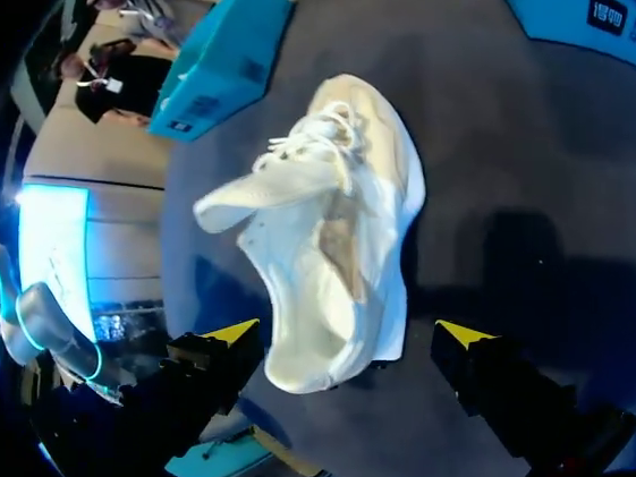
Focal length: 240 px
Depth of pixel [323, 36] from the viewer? 0.285 m
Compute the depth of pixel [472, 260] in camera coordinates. 0.171 m
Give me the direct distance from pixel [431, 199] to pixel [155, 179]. 1.949 m
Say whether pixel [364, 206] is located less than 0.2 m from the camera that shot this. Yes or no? yes
